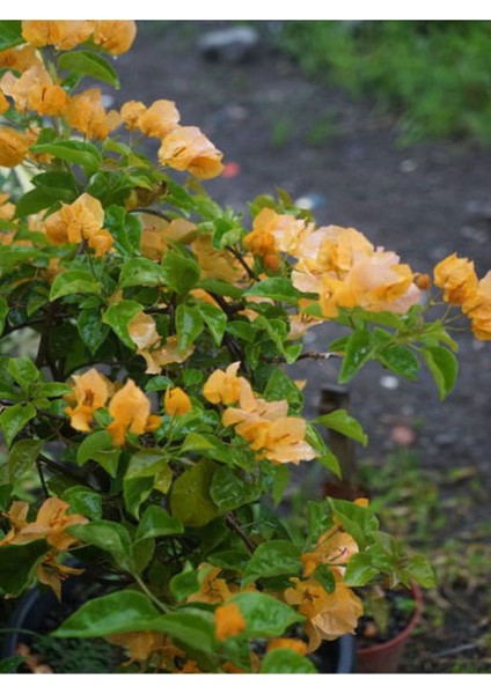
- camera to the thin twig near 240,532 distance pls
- 4.2 feet.
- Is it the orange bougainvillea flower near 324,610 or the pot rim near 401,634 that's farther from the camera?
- The pot rim.
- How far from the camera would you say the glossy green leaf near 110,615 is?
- 3.5 feet.
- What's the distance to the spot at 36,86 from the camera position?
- 4.3 feet.
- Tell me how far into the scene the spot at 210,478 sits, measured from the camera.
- 4.0 feet.
